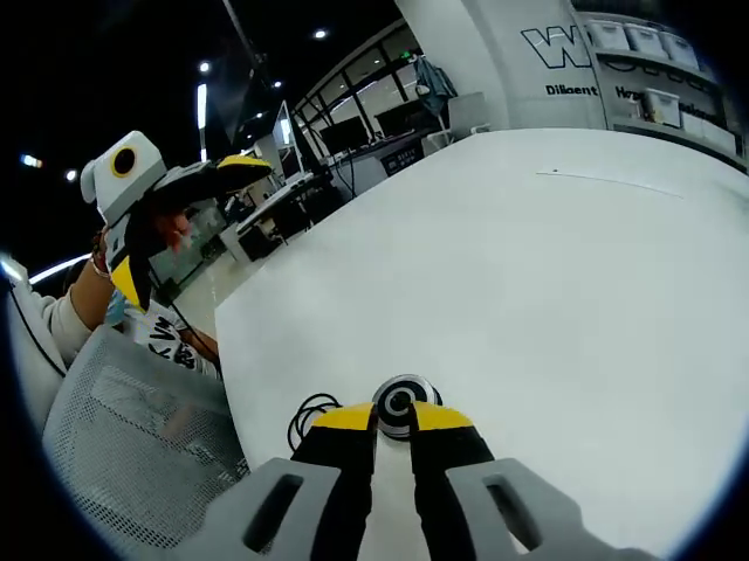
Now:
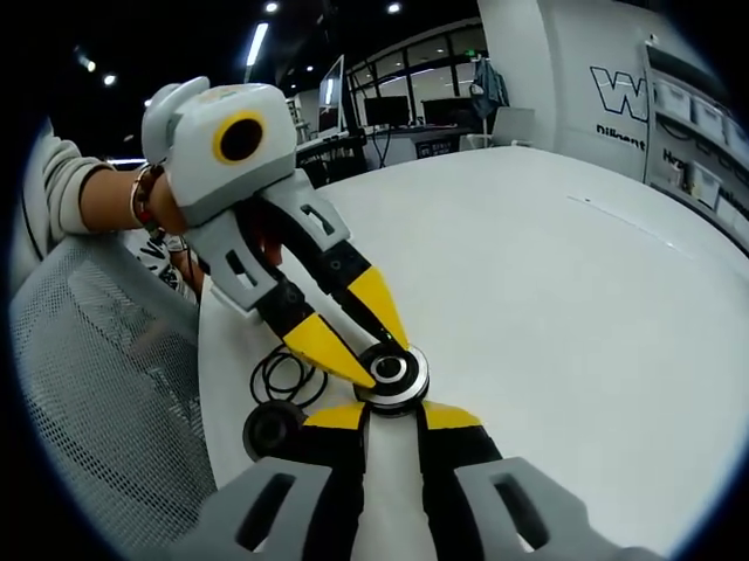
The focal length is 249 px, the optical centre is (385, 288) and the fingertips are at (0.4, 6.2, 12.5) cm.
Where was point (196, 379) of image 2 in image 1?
[236, 444]
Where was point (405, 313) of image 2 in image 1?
[405, 340]
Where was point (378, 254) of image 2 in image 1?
[367, 288]
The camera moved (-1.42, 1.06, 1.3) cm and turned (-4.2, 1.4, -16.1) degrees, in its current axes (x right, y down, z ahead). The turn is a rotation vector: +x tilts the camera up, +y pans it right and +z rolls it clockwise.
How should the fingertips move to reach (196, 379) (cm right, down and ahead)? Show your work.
In image 1: (236, 444)
Lens distortion: too large to triangulate
Estimated depth ≈ 18.0 cm
Right of the camera ≈ -18.6 cm
Down from the camera ≈ 8.9 cm
From the fingertips = (right, down, depth) - fingertips = (-18.6, 8.9, 18.0) - (0.4, 6.2, 12.5) = (-19.0, 2.7, 5.5) cm
Between the fingers? no
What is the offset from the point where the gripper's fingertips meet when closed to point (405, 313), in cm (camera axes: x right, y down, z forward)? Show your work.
In image 1: (405, 340)
Lens distortion: small
Corrected for the turn = (405, 340) rotated by (4.2, -1.4, 16.1) degrees = (386, 324)
Parallax in x = 386 - 405 = -19 px
Pixels from centre = 386 - 385 = 1 px
Depth = (focal length · move right - pixels from centre · move ahead) / parallax = (249 · (-1.42) - 1 · 1.3) / (-19) = (-353.58 - 1.3) / (-19) = -354.88 / (-19) = 18.7 cm
Right of the camera = (x - centre x) · depth / focal length = (405 - 385) · 18.7 / 249 = 1.5 cm
Down from the camera = (y - centre y) · depth / focal length = (313 - 288) · 18.7 / 249 = 1.9 cm
From the fingertips = (right, down, depth) - fingertips = (1.5, 1.9, 18.7) - (0.4, 6.2, 12.5) = (1.1, -4.3, 6.2) cm
Between the fingers? no
